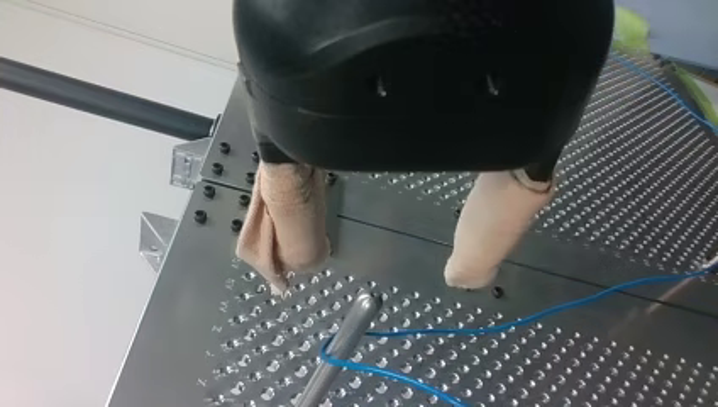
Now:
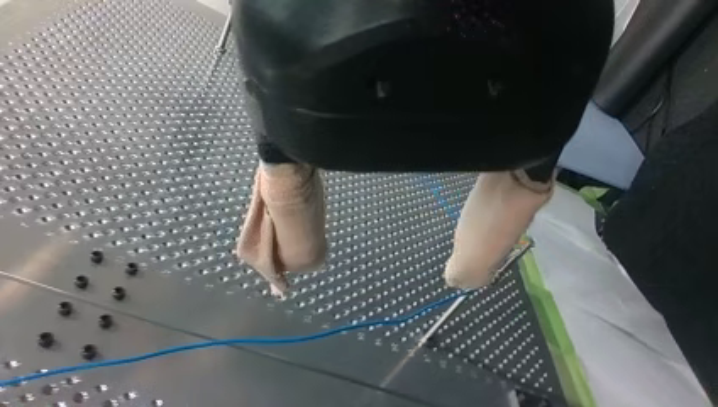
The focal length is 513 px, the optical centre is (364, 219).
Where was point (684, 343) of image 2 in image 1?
out of view
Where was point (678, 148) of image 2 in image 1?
out of view
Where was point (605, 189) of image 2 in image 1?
out of view
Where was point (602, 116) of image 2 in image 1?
out of view
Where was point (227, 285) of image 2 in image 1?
[548, 229]
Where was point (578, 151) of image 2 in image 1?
out of view
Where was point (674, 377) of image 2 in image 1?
out of view
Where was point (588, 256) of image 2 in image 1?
out of view
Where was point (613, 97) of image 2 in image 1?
out of view
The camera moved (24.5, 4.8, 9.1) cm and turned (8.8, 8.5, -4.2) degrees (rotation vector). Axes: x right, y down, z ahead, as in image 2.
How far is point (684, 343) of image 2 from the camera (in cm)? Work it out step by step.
In image 1: out of view, so can't triangulate
Depth by eye ≈ 88.6 cm
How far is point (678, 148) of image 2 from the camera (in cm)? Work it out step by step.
In image 1: out of view, so can't triangulate
Depth by eye ≈ 101.1 cm
